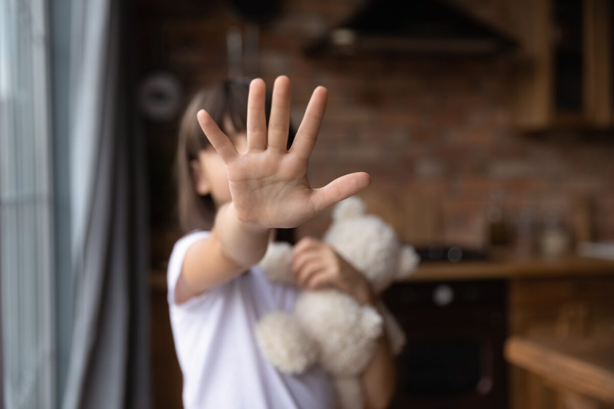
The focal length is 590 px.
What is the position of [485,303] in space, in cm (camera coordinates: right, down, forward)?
(72, 40, 238)

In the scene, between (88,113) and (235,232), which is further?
(88,113)

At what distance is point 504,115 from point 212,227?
7.73ft

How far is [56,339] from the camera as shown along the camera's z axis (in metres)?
1.80

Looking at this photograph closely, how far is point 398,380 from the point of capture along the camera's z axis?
7.64 feet

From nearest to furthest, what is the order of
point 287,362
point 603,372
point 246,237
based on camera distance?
point 246,237, point 287,362, point 603,372

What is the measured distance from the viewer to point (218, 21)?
263 cm

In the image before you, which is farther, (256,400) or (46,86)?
(46,86)

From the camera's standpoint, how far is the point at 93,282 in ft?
4.99

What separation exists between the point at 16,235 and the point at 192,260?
34.2 inches

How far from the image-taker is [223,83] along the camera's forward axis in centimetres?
89

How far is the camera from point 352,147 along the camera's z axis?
2.80m

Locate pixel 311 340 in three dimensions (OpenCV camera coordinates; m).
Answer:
(0.01, 0.19, 0.81)

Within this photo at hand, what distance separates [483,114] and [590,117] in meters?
0.49

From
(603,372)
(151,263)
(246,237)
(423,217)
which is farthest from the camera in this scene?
(423,217)

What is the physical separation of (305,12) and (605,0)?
1.42m

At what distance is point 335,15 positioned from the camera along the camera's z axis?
2766 mm

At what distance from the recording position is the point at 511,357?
1422 millimetres

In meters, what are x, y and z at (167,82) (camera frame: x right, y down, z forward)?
(-0.59, -0.52, 2.49)

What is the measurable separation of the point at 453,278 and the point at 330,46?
107 centimetres

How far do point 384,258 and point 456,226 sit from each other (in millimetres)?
2128

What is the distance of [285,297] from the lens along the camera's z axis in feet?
3.01

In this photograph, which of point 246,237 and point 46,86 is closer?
point 246,237
